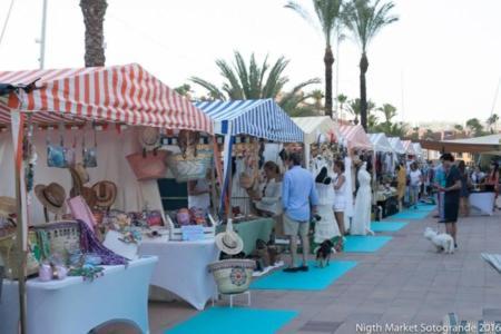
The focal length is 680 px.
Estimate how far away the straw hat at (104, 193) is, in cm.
762.1
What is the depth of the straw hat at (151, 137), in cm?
827.3
